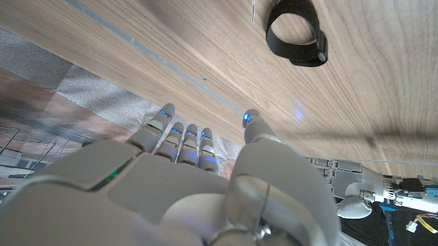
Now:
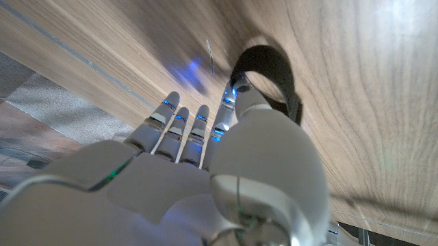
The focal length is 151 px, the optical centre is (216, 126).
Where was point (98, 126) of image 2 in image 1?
[130, 108]
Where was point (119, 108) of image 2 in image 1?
[150, 86]
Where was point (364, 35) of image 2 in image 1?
out of view
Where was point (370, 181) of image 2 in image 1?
[394, 110]
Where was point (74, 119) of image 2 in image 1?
[110, 103]
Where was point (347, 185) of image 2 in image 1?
[370, 122]
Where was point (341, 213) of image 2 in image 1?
[361, 160]
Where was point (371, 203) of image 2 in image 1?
[393, 139]
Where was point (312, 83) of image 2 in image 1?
[346, 11]
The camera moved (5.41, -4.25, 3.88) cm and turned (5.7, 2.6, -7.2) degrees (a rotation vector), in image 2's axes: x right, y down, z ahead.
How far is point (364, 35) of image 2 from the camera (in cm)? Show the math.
Match in image 1: out of view, so can't triangulate
Estimated depth ≈ 9.4 cm
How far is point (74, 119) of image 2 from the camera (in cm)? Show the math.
Match in image 1: (110, 103)
Lens distortion: small
With the camera's turn undone = (110, 103) rotated by (-5.7, -2.6, 7.2) degrees = (104, 104)
Shift in x = 104 − 74 = 30 px
Pixels from centre = 104 − 216 = -112 px
Depth = (focal length × move right − pixels from centre × move ahead) / shift = (151 × 5.41 − (-112) × 3.88) / 30 = (816.91 − (-434.56)) / 30 = 1251.47 / 30 = 41.7 cm
